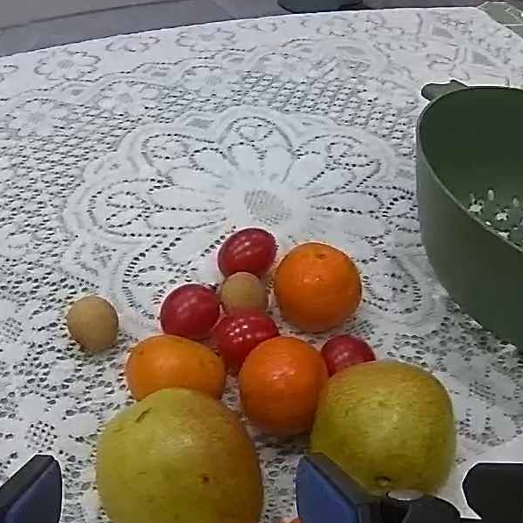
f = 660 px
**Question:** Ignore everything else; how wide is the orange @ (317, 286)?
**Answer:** 4.5 cm

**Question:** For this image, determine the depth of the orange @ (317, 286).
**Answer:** 32.1 cm

